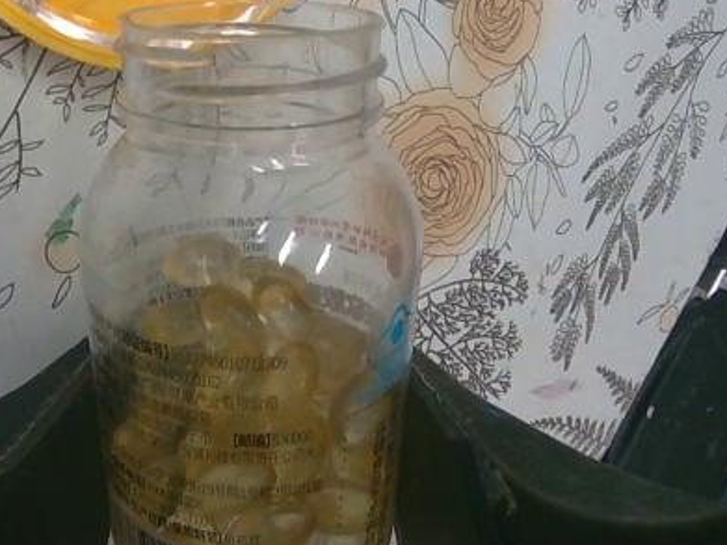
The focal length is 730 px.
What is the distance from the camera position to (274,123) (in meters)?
0.093

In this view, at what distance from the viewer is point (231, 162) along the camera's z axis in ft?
0.305

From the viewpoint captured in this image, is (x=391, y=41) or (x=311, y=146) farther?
(x=391, y=41)

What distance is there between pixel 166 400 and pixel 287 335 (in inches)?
0.76

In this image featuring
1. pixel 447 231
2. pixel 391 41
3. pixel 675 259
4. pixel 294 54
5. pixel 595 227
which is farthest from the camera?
pixel 675 259

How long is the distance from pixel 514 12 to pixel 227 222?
11.6cm

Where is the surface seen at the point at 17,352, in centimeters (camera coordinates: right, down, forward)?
(-6.8, 1.6, 13.7)

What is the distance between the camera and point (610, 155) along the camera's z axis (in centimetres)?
20.9

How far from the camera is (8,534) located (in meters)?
0.075

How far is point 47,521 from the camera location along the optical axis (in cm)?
8.9

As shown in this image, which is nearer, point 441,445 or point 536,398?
point 441,445

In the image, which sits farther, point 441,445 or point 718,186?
point 718,186

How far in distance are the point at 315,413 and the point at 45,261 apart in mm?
68

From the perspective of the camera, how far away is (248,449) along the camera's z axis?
99 millimetres

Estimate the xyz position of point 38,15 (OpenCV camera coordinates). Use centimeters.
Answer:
(-5.2, -4.1, 11.0)

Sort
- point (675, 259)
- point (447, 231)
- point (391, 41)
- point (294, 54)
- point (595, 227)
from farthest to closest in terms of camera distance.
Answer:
point (675, 259)
point (595, 227)
point (447, 231)
point (391, 41)
point (294, 54)

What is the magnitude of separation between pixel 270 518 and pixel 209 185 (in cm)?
4.8

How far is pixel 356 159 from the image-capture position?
10.1 cm

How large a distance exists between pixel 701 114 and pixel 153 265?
186mm

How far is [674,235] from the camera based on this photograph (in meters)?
0.231

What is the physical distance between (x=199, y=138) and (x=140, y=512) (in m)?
0.056

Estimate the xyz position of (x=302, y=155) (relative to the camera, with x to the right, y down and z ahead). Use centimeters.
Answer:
(-0.8, -1.5, 9.5)

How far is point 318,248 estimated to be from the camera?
9.7cm
